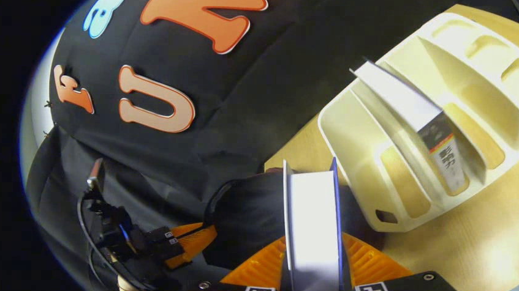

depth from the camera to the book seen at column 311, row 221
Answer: approx. 0.110 m
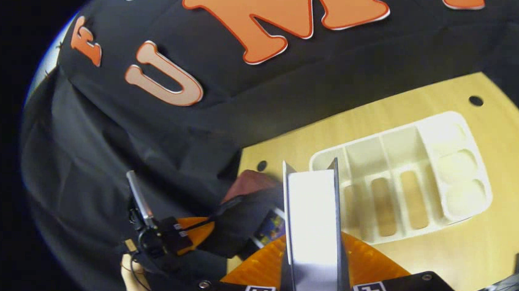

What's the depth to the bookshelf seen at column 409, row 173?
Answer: approx. 0.401 m
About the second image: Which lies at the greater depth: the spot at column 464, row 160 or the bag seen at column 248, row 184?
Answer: the bag seen at column 248, row 184
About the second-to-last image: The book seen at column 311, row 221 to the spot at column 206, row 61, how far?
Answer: approx. 0.482 m
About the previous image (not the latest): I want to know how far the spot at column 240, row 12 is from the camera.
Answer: approx. 0.341 m
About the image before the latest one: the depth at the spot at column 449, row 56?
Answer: approx. 0.165 m
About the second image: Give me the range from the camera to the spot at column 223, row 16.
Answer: approx. 0.329 m
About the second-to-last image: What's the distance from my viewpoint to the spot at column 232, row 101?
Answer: approx. 0.568 m
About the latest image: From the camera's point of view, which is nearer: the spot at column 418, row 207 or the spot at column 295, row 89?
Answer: the spot at column 418, row 207
